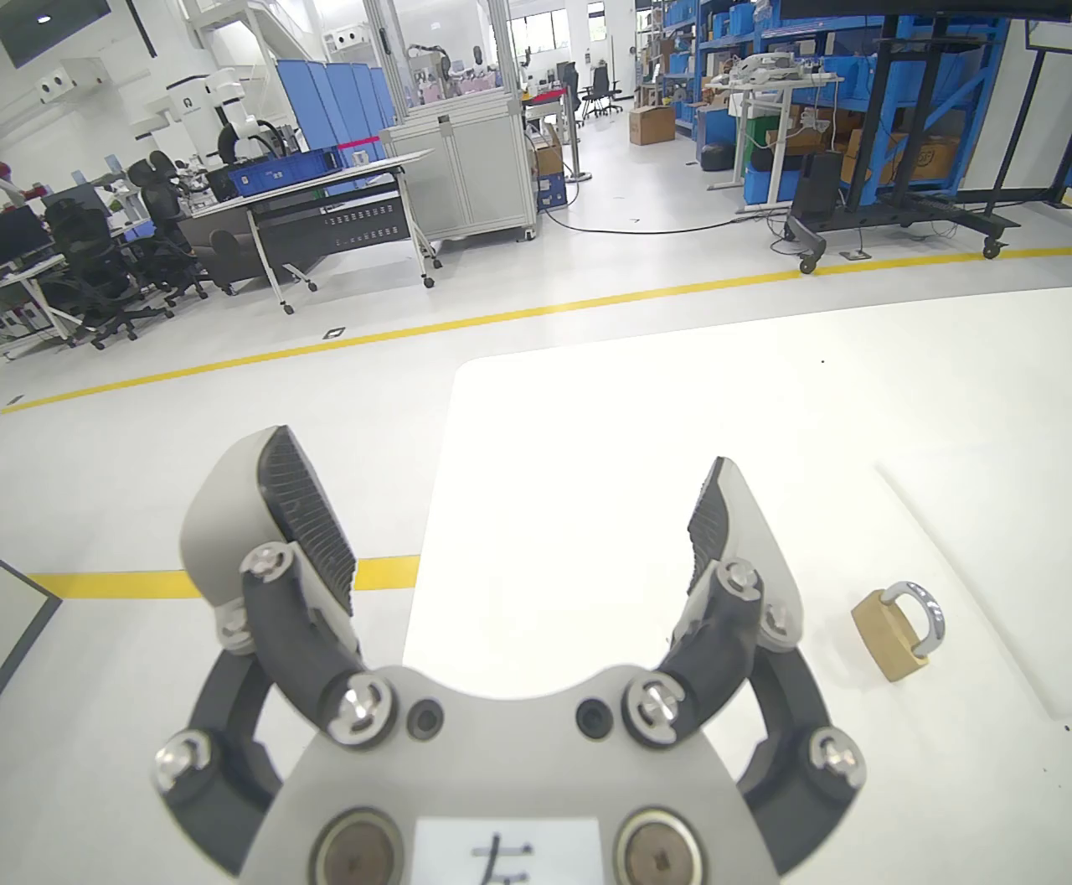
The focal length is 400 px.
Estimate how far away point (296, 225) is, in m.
2.786
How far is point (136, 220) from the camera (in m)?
3.578
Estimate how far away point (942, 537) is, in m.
0.268
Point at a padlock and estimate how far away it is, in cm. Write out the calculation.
Pixel: (892, 634)
Edge pixels: (880, 589), (925, 665)
Span in pixels = √((925 - 880)² + (665 - 589)²) = 88 px
True span ≈ 4.4 cm
Depth = focal length × true span / span in pixels = 400 × 4.4 / 88 = 20.0 cm
